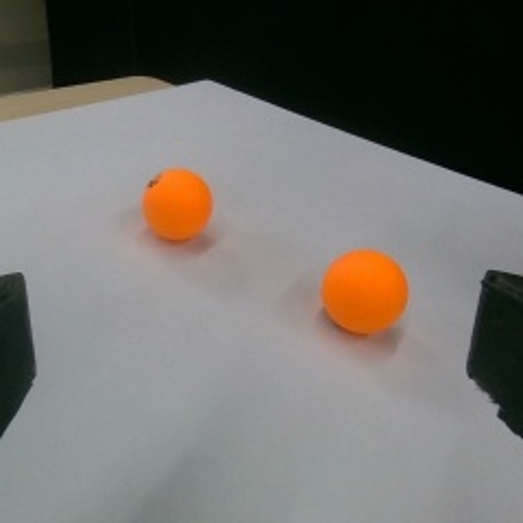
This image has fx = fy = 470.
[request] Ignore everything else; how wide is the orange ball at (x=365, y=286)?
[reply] roughly 3.8 centimetres
